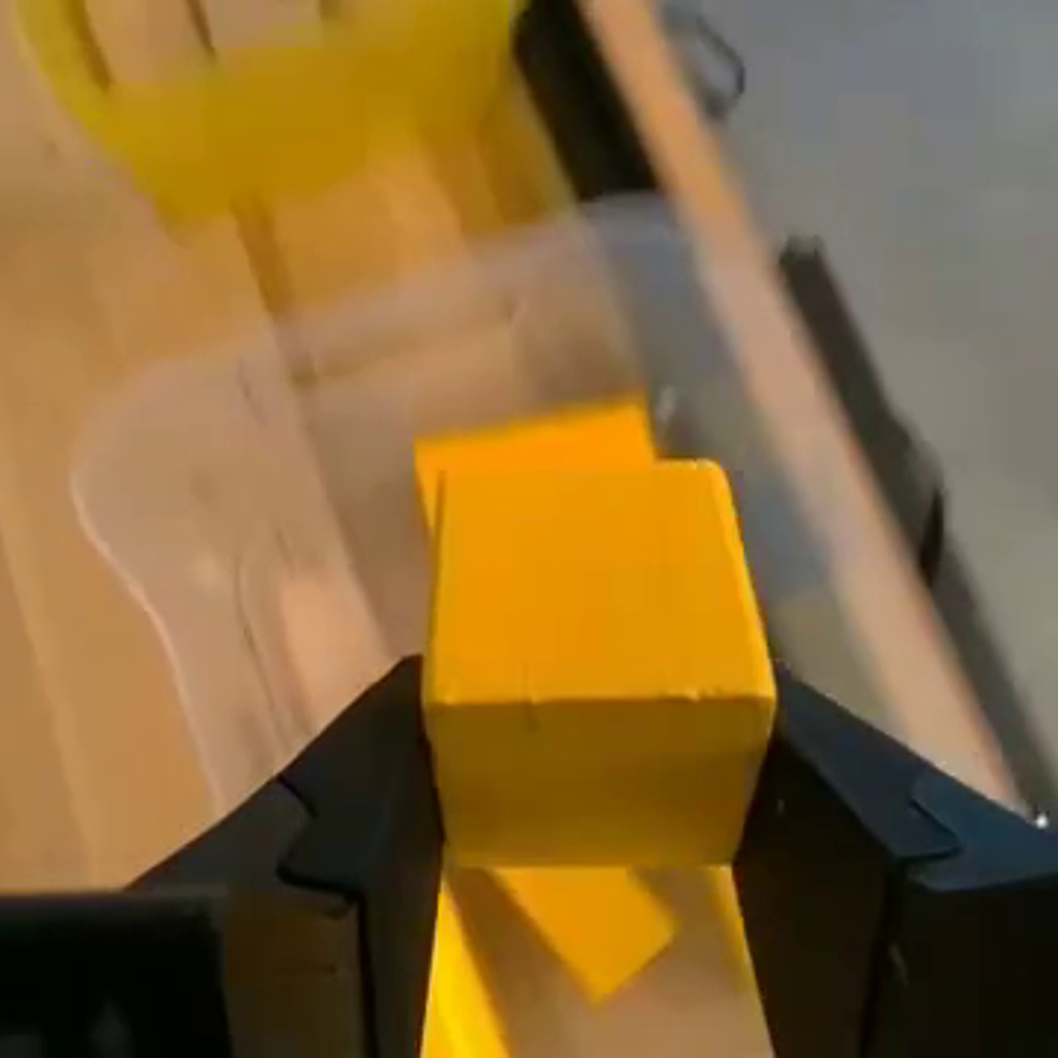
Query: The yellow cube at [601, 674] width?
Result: 0.03 m
